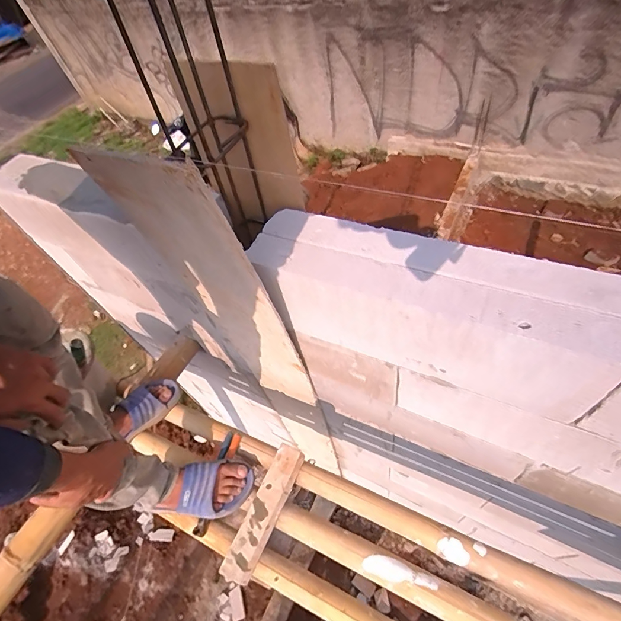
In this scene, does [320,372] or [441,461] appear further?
[441,461]

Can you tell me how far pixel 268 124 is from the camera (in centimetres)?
62.2

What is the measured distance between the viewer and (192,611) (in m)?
2.134

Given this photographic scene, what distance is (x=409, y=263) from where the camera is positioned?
60.2 cm

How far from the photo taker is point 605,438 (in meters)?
0.570

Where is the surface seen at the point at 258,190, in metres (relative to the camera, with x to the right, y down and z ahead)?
(-0.101, -0.235, 0.724)

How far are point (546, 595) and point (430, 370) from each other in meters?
0.426

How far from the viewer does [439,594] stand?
26.24 inches

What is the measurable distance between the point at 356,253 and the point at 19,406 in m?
0.516

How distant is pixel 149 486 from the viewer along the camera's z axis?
2.372ft

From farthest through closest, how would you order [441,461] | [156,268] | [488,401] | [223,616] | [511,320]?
[223,616]
[441,461]
[156,268]
[488,401]
[511,320]

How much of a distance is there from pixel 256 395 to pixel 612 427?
1.053 meters

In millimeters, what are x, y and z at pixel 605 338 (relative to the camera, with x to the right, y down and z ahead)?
(372, 35, 466)

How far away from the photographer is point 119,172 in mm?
485

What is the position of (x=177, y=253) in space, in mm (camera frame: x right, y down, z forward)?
(-232, -99, 644)

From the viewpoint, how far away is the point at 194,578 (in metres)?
2.238

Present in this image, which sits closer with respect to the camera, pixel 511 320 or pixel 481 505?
pixel 511 320

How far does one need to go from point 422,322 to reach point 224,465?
0.560 meters

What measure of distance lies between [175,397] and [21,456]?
62.1 cm

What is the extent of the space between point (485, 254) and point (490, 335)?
0.140 m

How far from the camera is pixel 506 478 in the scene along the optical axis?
89.7 centimetres

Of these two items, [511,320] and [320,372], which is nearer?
[511,320]

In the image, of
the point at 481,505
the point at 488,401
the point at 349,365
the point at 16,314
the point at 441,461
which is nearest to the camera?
the point at 16,314
